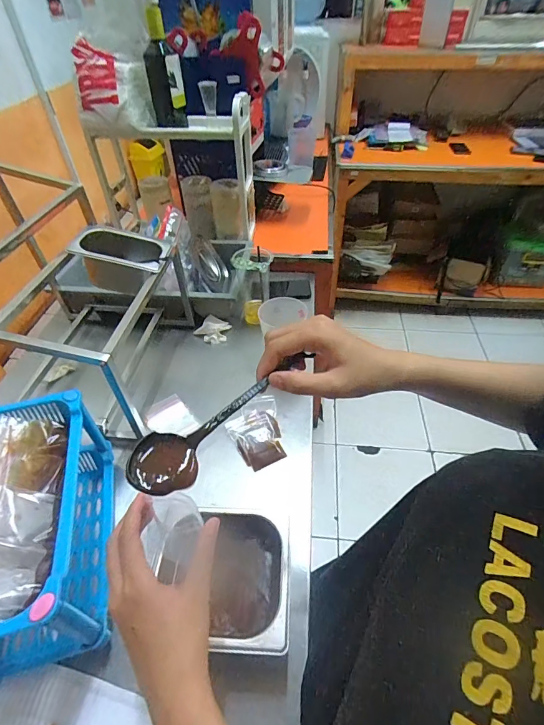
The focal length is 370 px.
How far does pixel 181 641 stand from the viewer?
27.3 centimetres

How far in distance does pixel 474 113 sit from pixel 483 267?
806 mm

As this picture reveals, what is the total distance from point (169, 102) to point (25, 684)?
4.138 ft

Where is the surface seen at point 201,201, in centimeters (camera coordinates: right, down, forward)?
(-20.9, -47.9, 111.8)

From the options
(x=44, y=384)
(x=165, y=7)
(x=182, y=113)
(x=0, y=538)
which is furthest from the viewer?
(x=165, y=7)

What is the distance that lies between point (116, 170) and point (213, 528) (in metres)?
1.233

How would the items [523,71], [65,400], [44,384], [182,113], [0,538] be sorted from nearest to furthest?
[0,538] < [65,400] < [44,384] < [182,113] < [523,71]

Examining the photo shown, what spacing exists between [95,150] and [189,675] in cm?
126.2

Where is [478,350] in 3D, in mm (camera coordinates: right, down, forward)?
(1263, -70, 2288)

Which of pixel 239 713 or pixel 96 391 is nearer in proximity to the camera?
pixel 239 713

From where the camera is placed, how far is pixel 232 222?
1.140 m

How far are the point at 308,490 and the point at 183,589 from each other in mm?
395

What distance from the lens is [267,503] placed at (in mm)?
656

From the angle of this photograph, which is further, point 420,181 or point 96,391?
point 420,181

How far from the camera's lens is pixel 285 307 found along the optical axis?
78.5 cm

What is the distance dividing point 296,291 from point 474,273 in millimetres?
1556

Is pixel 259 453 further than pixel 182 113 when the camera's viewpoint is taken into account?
No

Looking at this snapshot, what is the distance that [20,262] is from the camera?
1.640 metres

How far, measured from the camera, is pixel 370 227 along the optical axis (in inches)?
80.56

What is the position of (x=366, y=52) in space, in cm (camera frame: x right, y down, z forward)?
(51.2, -168.2, 203.0)

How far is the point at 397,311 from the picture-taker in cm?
228.7

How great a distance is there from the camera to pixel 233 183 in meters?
1.075

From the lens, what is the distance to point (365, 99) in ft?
6.690
